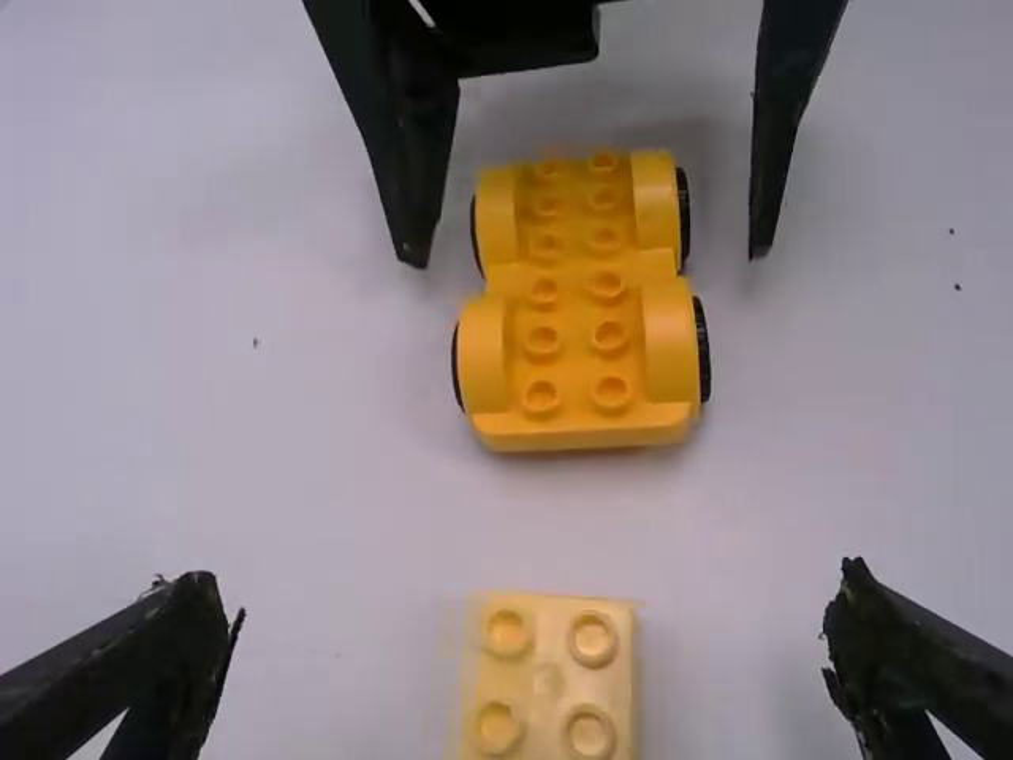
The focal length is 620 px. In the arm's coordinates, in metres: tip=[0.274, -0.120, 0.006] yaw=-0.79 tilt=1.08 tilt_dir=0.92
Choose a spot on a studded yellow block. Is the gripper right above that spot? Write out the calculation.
Studded yellow block: at (550, 661)
Where the gripper would land: (558, 645)
Gap right in the picture ≈ -0.002 m
Gap up in the picture ≈ -0.002 m
Picture right, in the arm's axes = (cos(yaw), sin(yaw)) = (cos(-0.79), sin(-0.79)) = (0.704, -0.710)
Picture up, in the arm's axes = (-sin(yaw), cos(yaw)) = (0.710, 0.704)
Move = gap right × picture right + gap up × picture up = -0.002 × (0.704, -0.710) + (-0.002) × (0.710, 0.704) = (-0.003, 0.000) m
Goal = tip + move = (0.274, -0.120) + (-0.003, 0.000) = (0.271, -0.120) m
Length of the move = √((-0.003)² + 0.000²) = 0.003 m
Lined up (within 0.02 m)? 0.003 < 0.02, so yes
